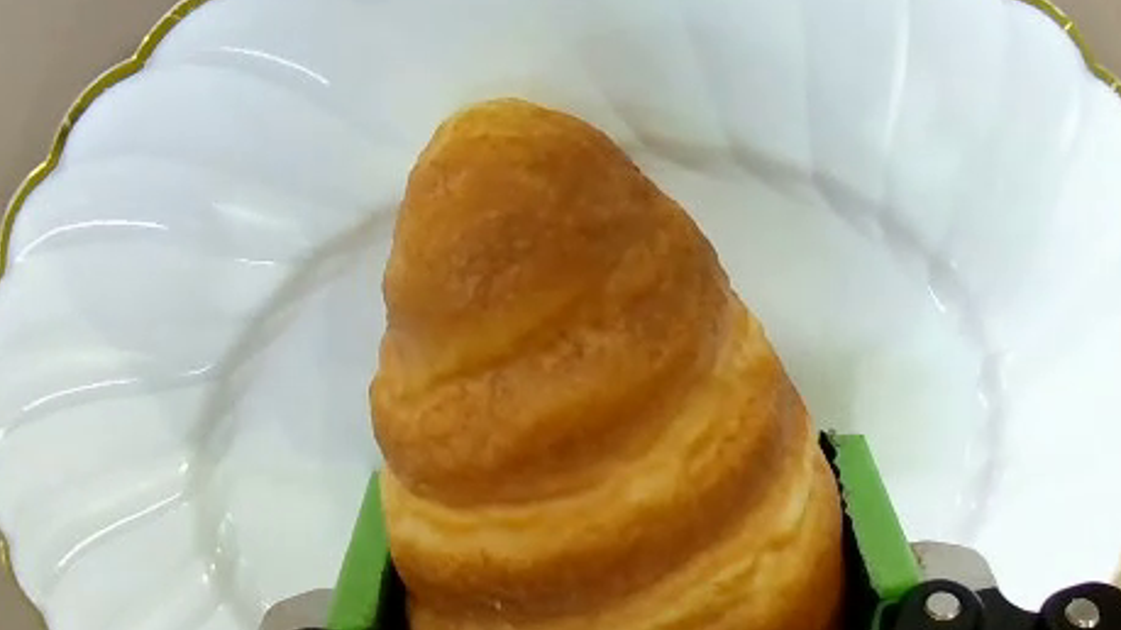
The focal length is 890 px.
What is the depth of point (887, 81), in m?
0.11
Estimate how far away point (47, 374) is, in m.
0.12
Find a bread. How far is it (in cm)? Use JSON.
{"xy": [609, 484], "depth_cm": 10.0}
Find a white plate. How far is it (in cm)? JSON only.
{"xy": [924, 189], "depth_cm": 11.9}
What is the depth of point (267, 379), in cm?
13.1
